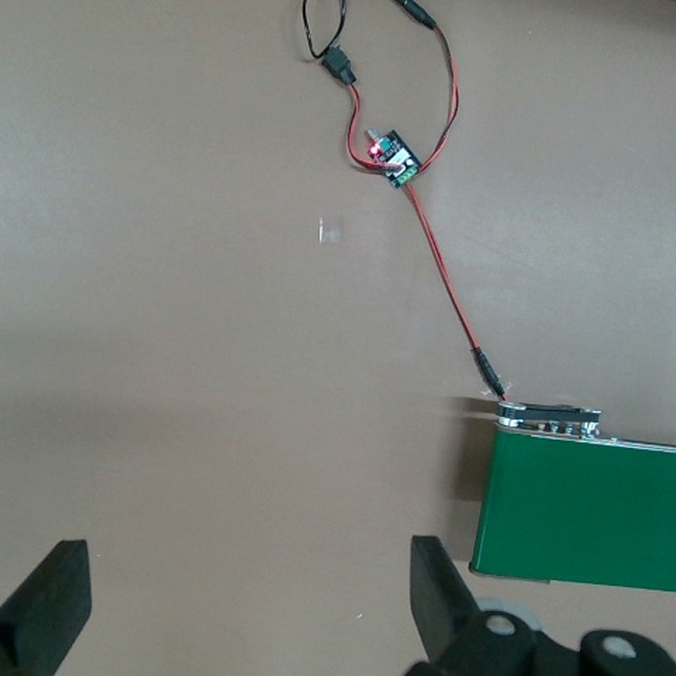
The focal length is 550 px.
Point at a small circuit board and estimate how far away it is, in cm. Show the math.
Pixel: (387, 151)
Edges: (371, 130), (410, 178)
Apparent size = sqrt((410 - 371)**2 + (178 - 130)**2) = 62 px
Actual size ~ 6.4 cm
Depth = focal length * actual size / apparent size = 550 * 6.4 / 62 = 56.8 cm
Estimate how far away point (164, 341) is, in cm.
57.8
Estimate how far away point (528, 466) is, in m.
0.542
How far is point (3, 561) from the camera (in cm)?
60.0
